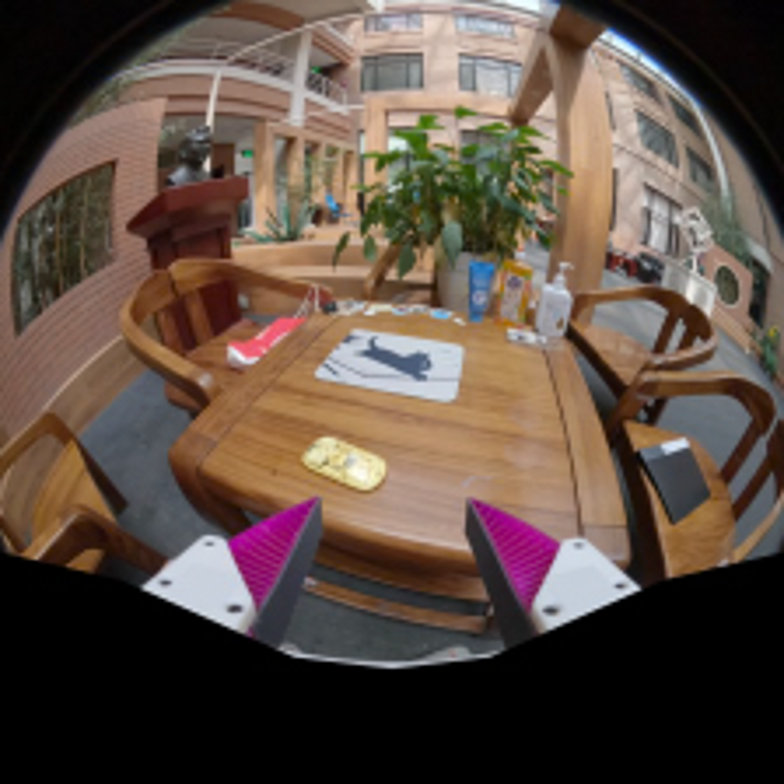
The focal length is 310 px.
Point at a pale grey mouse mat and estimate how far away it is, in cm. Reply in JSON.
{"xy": [372, 376], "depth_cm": 55.6}
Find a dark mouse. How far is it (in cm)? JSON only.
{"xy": [407, 358], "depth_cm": 60.6}
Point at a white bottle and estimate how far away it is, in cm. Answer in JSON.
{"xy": [551, 309], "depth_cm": 68.4}
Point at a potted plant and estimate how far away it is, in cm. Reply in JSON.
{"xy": [456, 176], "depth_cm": 95.3}
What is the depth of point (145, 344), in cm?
60.4
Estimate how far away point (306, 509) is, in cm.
13.9
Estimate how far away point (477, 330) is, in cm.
73.2
